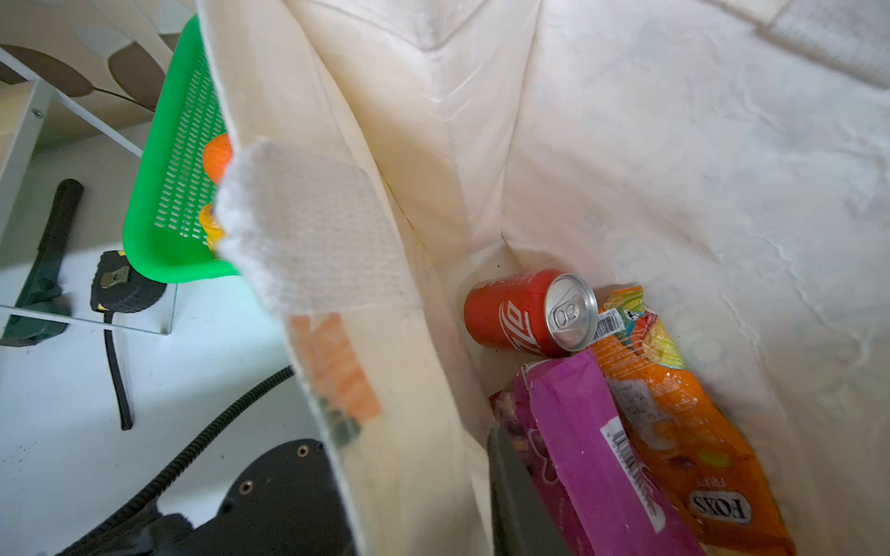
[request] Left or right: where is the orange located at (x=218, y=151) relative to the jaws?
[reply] Left.
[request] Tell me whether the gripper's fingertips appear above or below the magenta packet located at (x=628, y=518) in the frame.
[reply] Above.
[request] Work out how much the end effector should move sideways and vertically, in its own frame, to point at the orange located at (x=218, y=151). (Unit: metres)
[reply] Left by 0.271 m; up by 0.040 m.
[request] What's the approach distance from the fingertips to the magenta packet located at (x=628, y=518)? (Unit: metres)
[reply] 0.022 m.
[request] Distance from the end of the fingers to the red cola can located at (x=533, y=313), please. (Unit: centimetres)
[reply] 12.3 cm.
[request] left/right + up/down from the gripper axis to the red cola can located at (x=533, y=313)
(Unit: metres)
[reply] Right by 0.052 m; down by 0.028 m.
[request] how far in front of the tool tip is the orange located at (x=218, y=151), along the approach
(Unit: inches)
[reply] 12.6 in.
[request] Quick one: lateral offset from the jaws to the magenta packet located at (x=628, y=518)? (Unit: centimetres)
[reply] Right by 8.5 cm.
